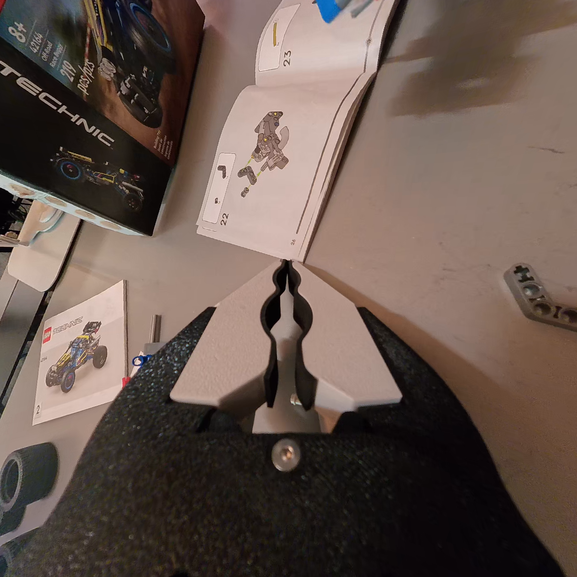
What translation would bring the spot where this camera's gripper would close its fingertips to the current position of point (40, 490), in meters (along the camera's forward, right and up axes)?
(0.048, -0.206, -0.182)

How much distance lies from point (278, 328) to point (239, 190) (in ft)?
0.352

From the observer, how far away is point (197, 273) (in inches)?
7.49

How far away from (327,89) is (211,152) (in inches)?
4.30

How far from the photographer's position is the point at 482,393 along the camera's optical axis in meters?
0.102

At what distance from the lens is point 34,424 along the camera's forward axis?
23.0 cm

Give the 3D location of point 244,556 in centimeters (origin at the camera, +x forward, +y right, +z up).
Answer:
(3.8, -0.7, -4.2)

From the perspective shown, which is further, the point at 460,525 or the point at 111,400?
the point at 111,400

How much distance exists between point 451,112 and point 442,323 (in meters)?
0.116

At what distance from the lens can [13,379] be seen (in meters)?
0.287

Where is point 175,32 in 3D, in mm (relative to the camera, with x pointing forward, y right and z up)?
(229, -107, 242)

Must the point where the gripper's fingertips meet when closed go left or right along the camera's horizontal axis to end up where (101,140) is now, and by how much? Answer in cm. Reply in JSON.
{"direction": "left", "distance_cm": 13.7}

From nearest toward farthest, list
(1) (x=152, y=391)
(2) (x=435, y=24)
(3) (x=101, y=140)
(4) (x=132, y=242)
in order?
(1) (x=152, y=391)
(2) (x=435, y=24)
(3) (x=101, y=140)
(4) (x=132, y=242)

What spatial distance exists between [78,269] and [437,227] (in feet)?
1.141

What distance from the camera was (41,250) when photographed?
317mm

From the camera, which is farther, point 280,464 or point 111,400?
point 111,400

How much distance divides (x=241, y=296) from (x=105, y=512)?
71 mm

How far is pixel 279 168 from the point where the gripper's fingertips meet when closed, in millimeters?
69

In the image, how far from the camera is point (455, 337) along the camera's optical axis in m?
0.110

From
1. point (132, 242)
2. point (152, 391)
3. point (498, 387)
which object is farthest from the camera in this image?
point (132, 242)

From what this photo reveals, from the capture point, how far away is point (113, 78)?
182 mm

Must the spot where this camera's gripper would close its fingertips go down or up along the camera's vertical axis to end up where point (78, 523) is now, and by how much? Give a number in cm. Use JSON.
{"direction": "down", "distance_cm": 5.6}

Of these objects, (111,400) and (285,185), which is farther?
(111,400)

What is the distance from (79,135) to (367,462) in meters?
0.242

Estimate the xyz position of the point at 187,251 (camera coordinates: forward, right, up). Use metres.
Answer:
(0.201, -0.083, 0.031)

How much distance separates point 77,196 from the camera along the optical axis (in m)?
0.169

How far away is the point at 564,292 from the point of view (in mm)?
98
